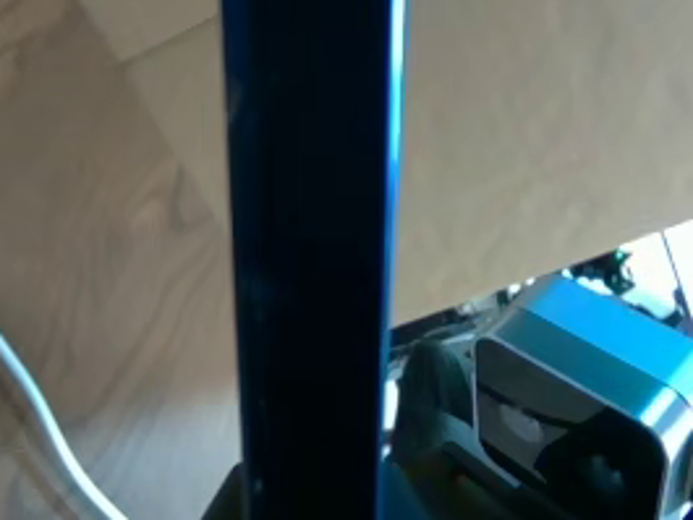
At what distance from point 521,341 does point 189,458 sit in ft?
2.02

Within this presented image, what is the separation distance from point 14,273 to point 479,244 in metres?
0.53

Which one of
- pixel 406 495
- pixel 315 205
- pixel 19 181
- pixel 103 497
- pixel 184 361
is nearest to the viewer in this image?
pixel 315 205

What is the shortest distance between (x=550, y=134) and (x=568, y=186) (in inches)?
2.56

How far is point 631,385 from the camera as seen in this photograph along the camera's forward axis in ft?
0.50

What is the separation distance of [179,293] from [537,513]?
0.66m

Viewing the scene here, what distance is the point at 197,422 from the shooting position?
2.510 ft

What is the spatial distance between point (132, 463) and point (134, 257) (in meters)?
0.20

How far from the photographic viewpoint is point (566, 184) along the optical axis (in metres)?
0.91

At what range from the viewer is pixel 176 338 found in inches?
30.99

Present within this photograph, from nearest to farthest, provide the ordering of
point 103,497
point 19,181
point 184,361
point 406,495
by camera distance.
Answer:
point 406,495
point 103,497
point 19,181
point 184,361

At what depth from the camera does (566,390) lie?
0.16 m

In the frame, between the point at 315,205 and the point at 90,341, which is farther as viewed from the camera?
the point at 90,341

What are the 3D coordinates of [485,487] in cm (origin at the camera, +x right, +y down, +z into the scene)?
(3.3, 5.4, 20.8)

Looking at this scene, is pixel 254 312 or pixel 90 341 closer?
pixel 254 312

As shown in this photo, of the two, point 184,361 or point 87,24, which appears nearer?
point 184,361

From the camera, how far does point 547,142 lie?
2.919 feet

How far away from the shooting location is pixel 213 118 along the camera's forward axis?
3.026ft

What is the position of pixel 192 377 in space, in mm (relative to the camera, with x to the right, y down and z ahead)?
(-142, 107, 787)

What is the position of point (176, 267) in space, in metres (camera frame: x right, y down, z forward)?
(-0.169, 0.007, 0.840)

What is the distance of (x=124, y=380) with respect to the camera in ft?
2.23

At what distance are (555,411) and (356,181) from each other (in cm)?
12.2

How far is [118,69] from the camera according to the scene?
2.885ft
